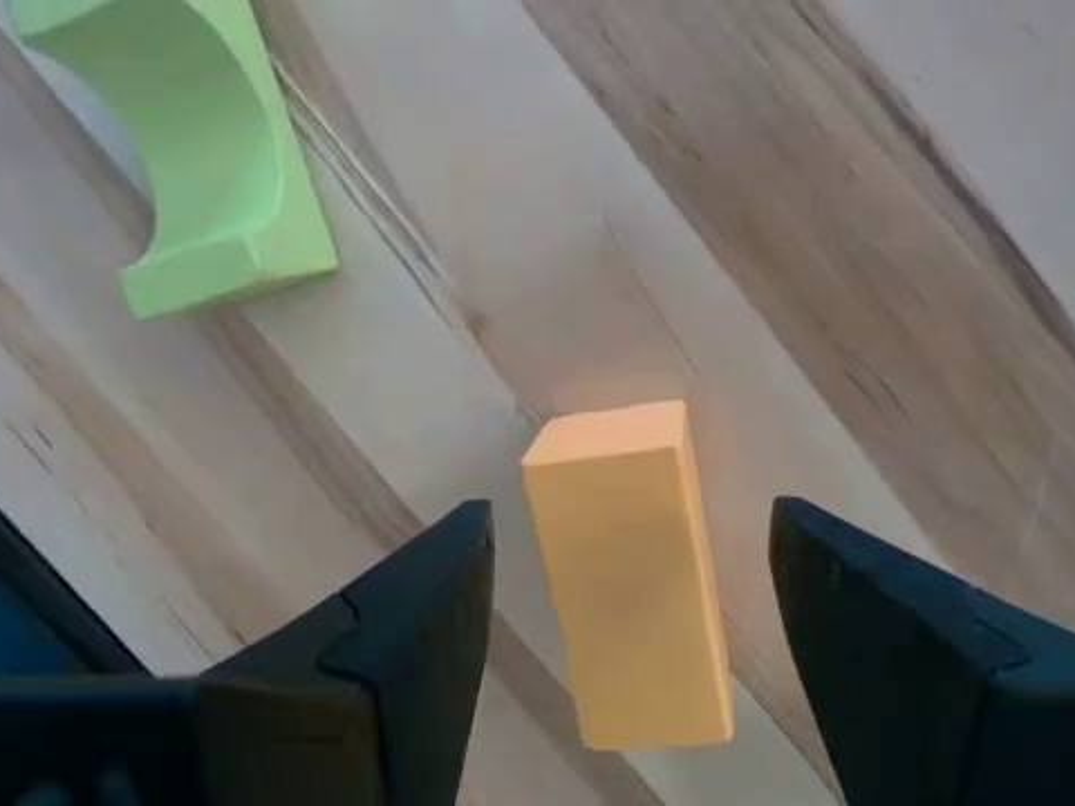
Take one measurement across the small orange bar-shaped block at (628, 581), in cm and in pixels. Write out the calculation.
Real size ≈ 2.9 cm
Edges: (552, 594), (711, 568)
Size in pixels = √((711 − 552)² + (594 − 568)²) = 161 px
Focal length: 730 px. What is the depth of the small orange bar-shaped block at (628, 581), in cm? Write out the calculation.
Depth = focal length × real size / size in pixels = 730 × 2.9 / 161 = 13.1 cm
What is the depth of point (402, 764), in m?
0.066
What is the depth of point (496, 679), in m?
0.182
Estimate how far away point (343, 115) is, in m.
0.149
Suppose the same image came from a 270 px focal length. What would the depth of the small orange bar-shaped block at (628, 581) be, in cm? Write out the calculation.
Depth = focal length × real size / size in pixels = 270 × 2.9 / 161 = 4.9 cm
